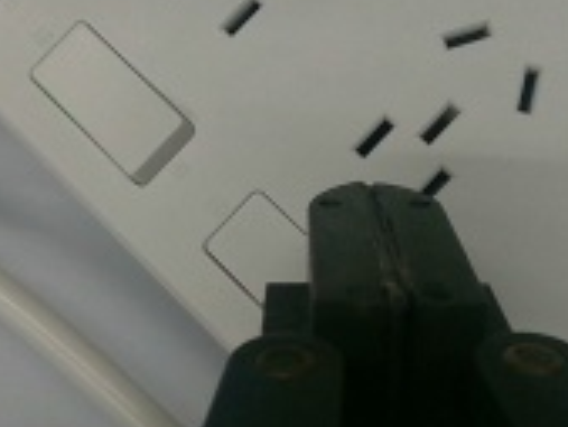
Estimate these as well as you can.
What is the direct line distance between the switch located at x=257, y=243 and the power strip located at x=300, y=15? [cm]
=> Roughly 4.0 centimetres
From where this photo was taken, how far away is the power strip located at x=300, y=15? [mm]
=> Roughly 124 millimetres
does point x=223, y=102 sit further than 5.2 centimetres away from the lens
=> Yes
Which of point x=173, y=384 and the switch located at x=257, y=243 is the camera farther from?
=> Point x=173, y=384
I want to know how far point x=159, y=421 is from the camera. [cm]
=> Roughly 12.2 centimetres
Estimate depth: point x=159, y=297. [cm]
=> Roughly 14.8 centimetres
